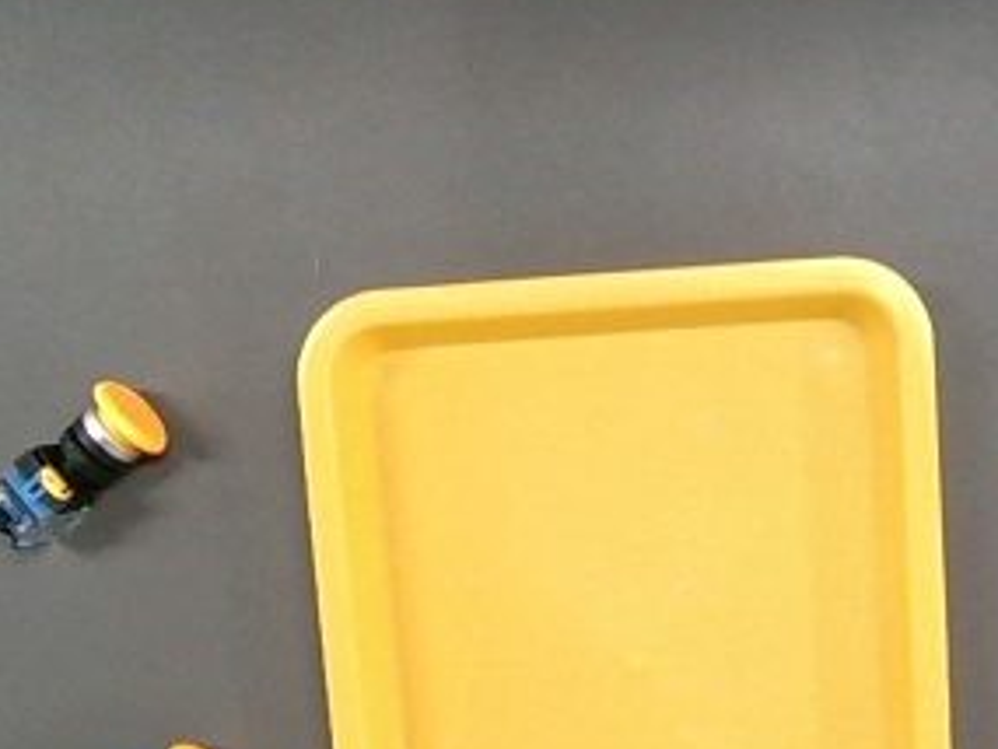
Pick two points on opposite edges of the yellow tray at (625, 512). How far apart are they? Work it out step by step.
Actual span: about 26.3 cm
Opposite edges: (327, 675), (942, 639)
Span in pixels = sqrt((942 - 327)^2 + (675 - 639)^2) = 616 px
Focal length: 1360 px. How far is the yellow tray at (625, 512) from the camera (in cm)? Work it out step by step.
Distance from the camera = focal length * actual span / span in pixels = 1360 * 26.3 / 616 = 58.1 cm
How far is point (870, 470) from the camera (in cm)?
58.9
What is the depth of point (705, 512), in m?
0.595
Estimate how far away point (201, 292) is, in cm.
59.9
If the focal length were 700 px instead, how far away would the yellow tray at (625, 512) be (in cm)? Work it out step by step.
Distance from the camera = focal length * actual span / span in pixels = 700 * 26.3 / 616 = 29.9 cm
